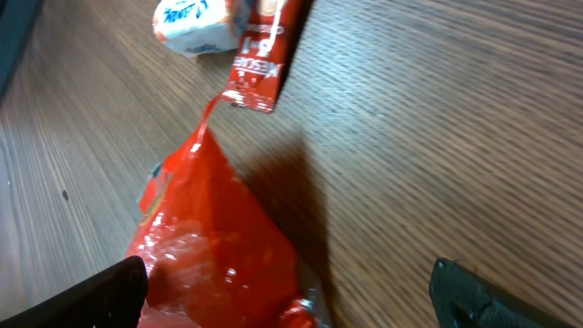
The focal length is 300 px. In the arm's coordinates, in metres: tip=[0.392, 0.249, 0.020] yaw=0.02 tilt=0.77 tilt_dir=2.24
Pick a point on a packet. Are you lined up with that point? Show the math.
Packet: at (199, 25)
Where the gripper would land if lowered straight down: (327, 258)
Offset right in the image ≈ -0.054 m
Offset up in the image ≈ 0.107 m
Image right, in the arm's axes = (cos(yaw), sin(yaw)) = (cos(0.02), sin(0.02)) = (1.000, 0.020)
Image up, in the arm's axes = (-sin(yaw), cos(yaw)) = (-0.020, 1.000)
Move = offset right × image right + offset up × image up = -0.054 × (1.000, 0.020) + 0.107 × (-0.020, 1.000) = (-0.056, 0.106) m
New position = tip + move = (0.392, 0.249) + (-0.056, 0.106) = (0.336, 0.355) m
Length of the move = √((-0.056)² + 0.106²) = 0.120 m
Lined up (within 0.02 m)? 0.120 ≥ 0.02, so no
